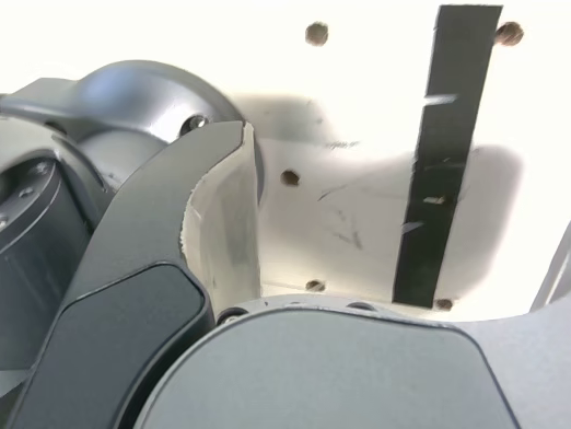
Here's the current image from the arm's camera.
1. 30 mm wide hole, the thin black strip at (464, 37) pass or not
yes
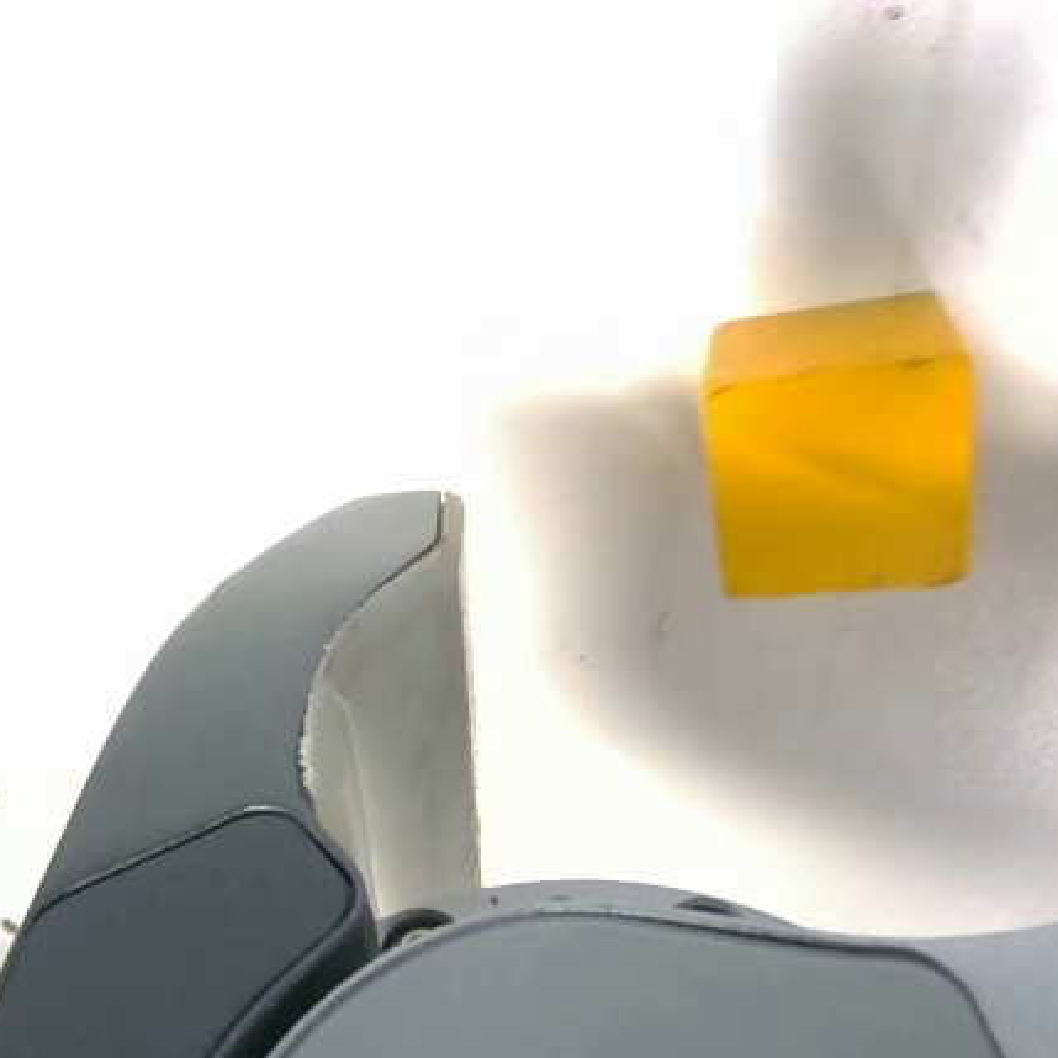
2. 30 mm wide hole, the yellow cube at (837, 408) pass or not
no
